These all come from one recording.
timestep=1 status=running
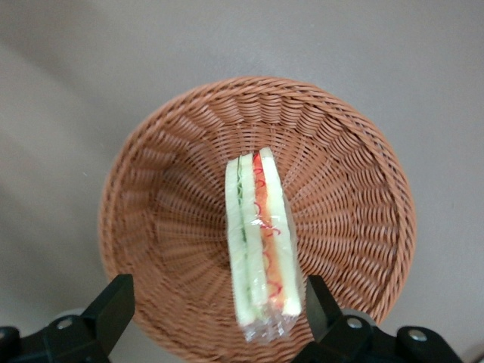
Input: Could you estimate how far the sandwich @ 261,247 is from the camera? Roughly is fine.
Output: ~22 centimeters
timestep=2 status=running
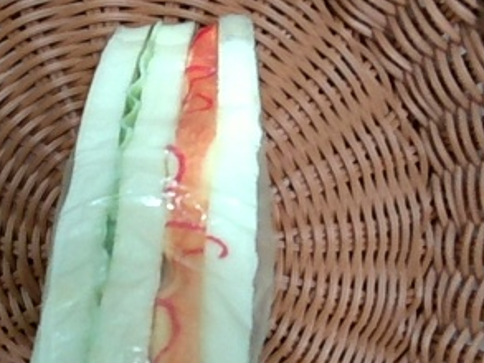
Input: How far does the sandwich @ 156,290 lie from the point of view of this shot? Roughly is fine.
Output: ~14 centimeters
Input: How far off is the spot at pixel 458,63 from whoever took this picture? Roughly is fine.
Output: ~21 centimeters
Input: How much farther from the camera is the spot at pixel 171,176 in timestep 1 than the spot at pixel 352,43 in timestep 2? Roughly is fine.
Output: 8 centimeters
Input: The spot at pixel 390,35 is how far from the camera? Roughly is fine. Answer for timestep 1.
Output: ~29 centimeters
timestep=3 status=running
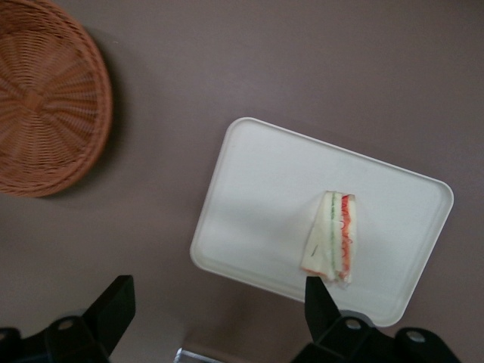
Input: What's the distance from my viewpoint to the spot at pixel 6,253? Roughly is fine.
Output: ~53 centimeters
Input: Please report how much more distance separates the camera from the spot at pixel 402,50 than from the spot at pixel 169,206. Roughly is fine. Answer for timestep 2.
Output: ~7 centimeters
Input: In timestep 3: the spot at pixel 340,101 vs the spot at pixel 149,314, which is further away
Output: the spot at pixel 149,314
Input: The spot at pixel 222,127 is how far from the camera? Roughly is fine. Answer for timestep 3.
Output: ~47 centimeters
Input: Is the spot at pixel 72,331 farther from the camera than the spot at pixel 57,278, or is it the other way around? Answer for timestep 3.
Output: the spot at pixel 57,278
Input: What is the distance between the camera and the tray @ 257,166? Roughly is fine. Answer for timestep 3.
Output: ~48 centimeters
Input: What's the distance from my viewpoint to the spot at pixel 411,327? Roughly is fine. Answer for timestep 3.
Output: ~50 centimeters
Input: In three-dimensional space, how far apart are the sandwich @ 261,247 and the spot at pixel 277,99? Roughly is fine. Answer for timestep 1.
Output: ~13 centimeters
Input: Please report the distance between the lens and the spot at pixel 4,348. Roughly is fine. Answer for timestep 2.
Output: ~23 centimeters
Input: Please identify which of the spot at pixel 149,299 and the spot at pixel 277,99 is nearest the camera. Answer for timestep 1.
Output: the spot at pixel 277,99
